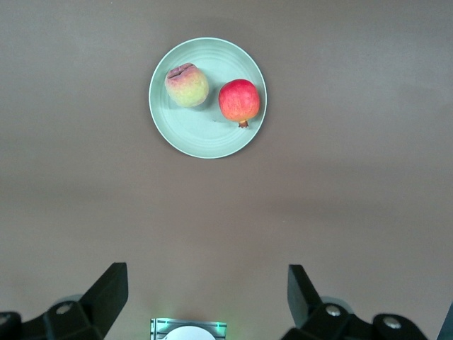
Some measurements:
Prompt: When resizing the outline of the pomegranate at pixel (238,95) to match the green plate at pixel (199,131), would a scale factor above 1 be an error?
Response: No.

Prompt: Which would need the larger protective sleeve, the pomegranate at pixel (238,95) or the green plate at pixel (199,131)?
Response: The green plate.

